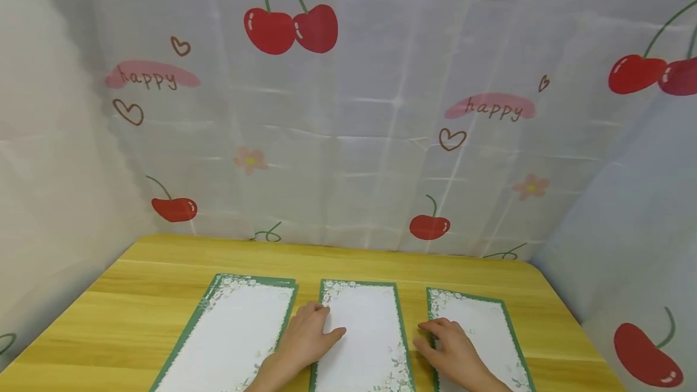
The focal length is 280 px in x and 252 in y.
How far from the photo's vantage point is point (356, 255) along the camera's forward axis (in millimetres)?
706

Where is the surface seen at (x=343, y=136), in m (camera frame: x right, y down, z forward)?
(-0.010, -0.125, 0.545)

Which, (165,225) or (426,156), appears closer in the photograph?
(426,156)

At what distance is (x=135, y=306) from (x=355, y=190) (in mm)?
496

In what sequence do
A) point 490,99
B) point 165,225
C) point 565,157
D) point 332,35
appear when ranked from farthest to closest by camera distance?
point 165,225, point 565,157, point 490,99, point 332,35

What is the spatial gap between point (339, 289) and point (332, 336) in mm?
150

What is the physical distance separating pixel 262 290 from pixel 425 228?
399 millimetres

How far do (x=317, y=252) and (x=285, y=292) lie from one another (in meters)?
0.141

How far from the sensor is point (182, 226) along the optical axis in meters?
0.703

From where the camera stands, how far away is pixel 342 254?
0.704 metres

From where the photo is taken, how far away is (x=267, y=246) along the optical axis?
69.7 cm

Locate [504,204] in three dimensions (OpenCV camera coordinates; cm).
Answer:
(35.3, 2.1, 63.2)

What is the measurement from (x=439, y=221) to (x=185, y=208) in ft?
1.971

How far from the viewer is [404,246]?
716mm

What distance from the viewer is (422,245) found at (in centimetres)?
71.4

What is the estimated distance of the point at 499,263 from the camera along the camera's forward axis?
0.711m

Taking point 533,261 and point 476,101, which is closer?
point 476,101

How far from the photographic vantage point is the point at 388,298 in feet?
1.944

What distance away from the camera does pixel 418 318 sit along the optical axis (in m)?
0.557

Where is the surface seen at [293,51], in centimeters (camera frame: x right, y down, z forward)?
(-8.8, -25.7, 46.1)

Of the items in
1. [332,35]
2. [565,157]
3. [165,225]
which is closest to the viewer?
[332,35]

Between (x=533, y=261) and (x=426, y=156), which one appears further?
(x=533, y=261)

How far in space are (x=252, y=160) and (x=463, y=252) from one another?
22.35 inches
